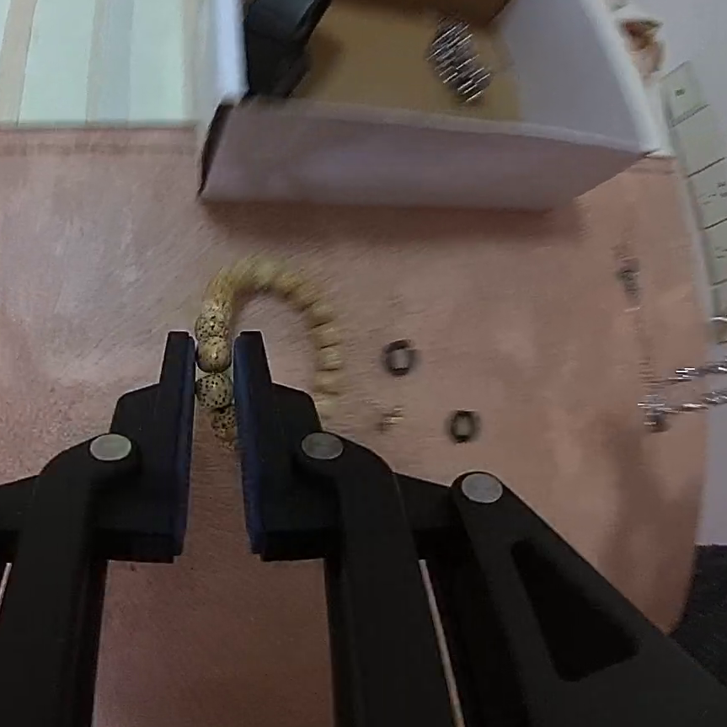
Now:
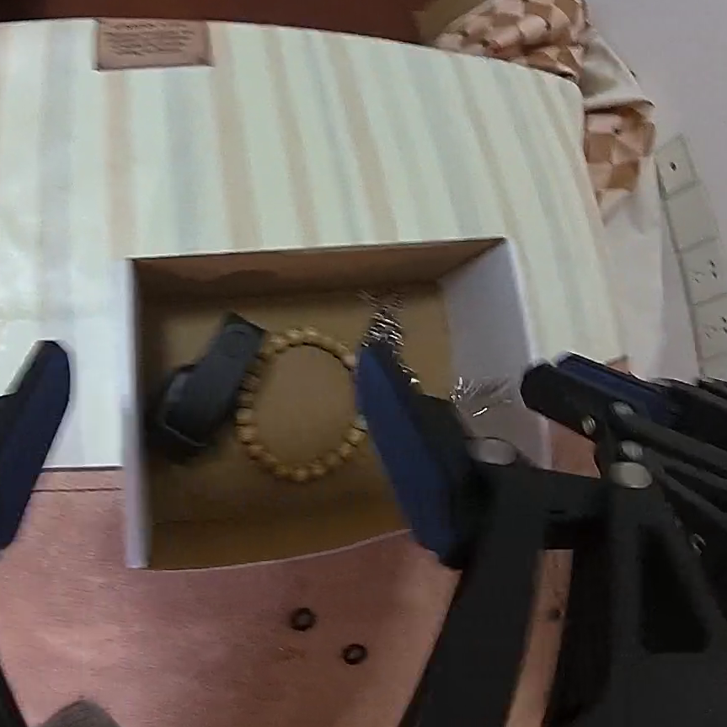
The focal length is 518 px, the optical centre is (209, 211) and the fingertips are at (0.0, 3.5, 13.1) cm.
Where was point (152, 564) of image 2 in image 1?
[253, 94]
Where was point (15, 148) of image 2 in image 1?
out of view
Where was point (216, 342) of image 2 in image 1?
out of view
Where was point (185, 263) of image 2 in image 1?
out of view
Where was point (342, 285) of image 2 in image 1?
out of view
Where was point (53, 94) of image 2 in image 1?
out of view
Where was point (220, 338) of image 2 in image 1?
out of view
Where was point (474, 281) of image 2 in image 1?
[530, 3]
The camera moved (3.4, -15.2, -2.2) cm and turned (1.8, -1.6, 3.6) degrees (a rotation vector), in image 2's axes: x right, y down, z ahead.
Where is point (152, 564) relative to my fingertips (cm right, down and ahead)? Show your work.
Same point in image 1: (253, 94)
Lens distortion: too large to triangulate
Depth ≈ 15.6 cm
Right of the camera ≈ -2.1 cm
Down from the camera ≈ 12.9 cm
From the fingertips = (right, down, depth) − fingertips = (-2.1, 12.9, 15.6) − (0.0, 3.5, 13.1) = (-2.1, 9.4, 2.5) cm
Is that point where the fingertips would close? no
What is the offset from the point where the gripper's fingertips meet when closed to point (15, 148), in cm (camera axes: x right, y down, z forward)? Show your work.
Same point in image 1: out of view, so can't triangulate
Depth ≈ 28.7 cm
Right of the camera ≈ -11.4 cm
Down from the camera ≈ -3.7 cm
From the fingertips = (right, down, depth) − fingertips = (-11.4, -3.7, 28.7) − (0.0, 3.5, 13.1) = (-11.4, -7.2, 15.6) cm
Is that point where the fingertips would close? no
